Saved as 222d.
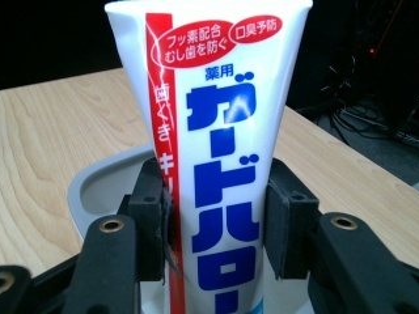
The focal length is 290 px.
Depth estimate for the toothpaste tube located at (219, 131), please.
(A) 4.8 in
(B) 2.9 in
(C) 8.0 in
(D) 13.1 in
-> B
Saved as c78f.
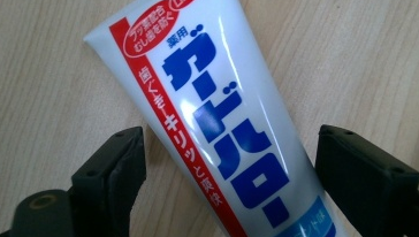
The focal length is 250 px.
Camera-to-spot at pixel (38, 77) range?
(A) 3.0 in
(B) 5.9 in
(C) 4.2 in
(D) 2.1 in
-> C
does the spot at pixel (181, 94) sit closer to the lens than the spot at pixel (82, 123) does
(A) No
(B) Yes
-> B
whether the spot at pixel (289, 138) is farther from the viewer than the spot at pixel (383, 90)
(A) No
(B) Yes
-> A
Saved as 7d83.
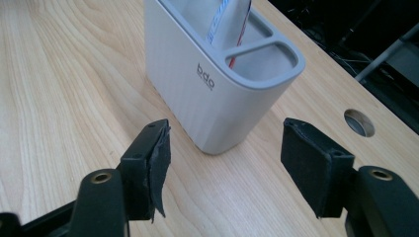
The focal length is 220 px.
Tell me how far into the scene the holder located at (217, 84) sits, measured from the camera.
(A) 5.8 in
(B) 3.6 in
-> A
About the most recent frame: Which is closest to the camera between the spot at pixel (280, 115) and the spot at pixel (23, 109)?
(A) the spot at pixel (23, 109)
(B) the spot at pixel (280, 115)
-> A
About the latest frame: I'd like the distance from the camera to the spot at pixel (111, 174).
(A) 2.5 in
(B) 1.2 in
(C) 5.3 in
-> A
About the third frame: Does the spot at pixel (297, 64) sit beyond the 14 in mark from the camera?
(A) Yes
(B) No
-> B
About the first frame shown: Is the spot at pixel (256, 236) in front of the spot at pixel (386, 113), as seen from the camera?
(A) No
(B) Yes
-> B
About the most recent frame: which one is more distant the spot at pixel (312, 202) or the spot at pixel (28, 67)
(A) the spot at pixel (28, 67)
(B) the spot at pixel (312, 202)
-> A
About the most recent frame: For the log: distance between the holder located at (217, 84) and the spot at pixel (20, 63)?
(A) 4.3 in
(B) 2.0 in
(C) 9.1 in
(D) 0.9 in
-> C
